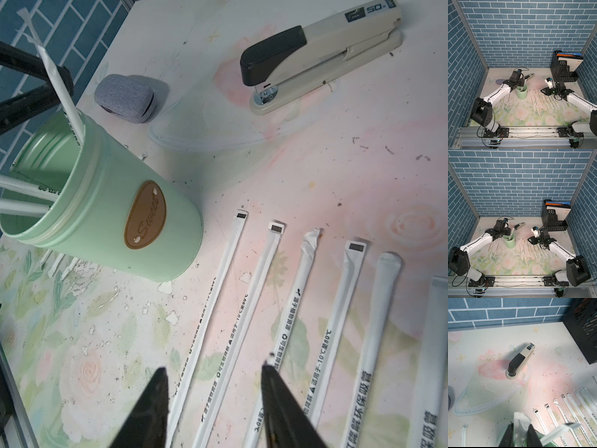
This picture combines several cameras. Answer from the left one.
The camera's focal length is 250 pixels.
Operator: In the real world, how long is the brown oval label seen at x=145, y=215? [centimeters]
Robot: 5.6 cm
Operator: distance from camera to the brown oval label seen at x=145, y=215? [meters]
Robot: 0.217 m
